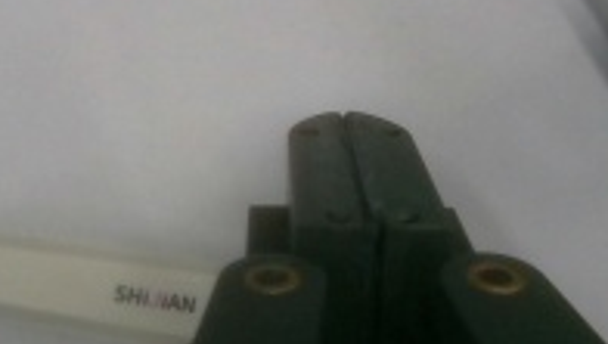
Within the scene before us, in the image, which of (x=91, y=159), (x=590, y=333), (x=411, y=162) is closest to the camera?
(x=590, y=333)

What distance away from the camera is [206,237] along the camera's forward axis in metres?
0.11

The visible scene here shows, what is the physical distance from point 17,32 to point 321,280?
0.08 meters

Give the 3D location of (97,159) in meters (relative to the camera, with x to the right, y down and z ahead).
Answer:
(-0.035, -0.002, 0.115)

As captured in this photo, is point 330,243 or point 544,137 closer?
point 330,243

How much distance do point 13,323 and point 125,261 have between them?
2.2 centimetres

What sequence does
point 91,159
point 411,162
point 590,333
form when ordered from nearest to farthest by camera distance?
point 590,333 < point 411,162 < point 91,159

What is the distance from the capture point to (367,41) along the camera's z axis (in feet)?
0.40

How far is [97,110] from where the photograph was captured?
4.59 inches

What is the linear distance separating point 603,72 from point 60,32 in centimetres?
9.9

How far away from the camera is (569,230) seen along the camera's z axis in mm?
116

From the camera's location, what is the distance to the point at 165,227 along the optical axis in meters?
0.11

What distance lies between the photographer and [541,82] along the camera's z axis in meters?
0.12

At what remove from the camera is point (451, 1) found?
125 millimetres

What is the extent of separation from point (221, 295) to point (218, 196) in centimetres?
4.8

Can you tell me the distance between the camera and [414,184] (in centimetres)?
8.2

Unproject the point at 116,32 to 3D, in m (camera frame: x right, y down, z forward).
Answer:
(-0.034, -0.025, 0.120)

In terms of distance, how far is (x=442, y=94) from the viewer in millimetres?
121

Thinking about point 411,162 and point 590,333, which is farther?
point 411,162

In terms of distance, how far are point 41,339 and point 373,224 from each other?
0.207 feet

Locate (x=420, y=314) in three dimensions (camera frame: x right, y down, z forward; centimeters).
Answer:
(1.3, 1.5, 7.6)

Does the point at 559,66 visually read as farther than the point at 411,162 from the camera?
Yes

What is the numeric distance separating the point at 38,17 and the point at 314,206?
73 millimetres
